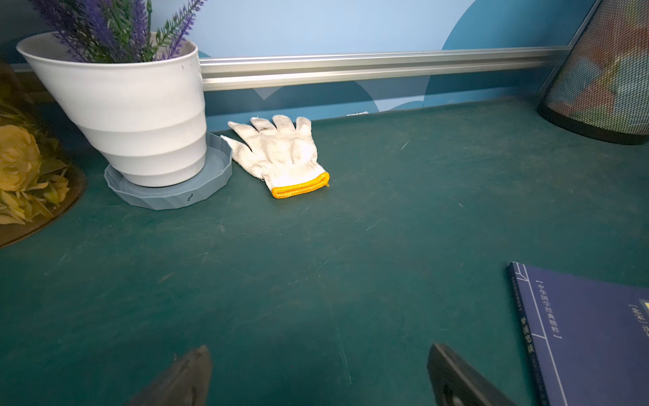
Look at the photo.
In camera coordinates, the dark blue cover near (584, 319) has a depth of 18 centimeters.
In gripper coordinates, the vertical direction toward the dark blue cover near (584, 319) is down.
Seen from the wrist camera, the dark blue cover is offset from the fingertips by 21 centimeters right.
